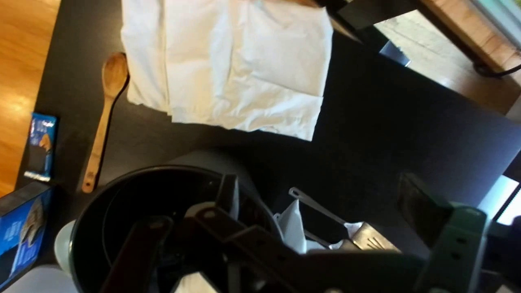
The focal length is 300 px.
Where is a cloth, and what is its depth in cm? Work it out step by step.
Location: (228, 57)
Edges: (124, 47), (326, 74)
Span in the image = √((326 − 124)² + (74 − 47)²) = 204 px
Actual span ≈ 37.3 cm
Distance = focal length × actual span ÷ span in the image = 300 × 37.3 ÷ 204 = 54.9 cm
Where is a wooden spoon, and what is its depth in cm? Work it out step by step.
Location: (114, 70)
Edges: (98, 172), (118, 52)
Span in the image = √((118 − 98)² + (172 − 52)²) = 122 px
Actual span ≈ 25.6 cm
Distance = focal length × actual span ÷ span in the image = 300 × 25.6 ÷ 122 = 63.0 cm
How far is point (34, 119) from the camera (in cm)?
60.3
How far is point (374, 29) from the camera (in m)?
1.176
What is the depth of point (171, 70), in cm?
54.8
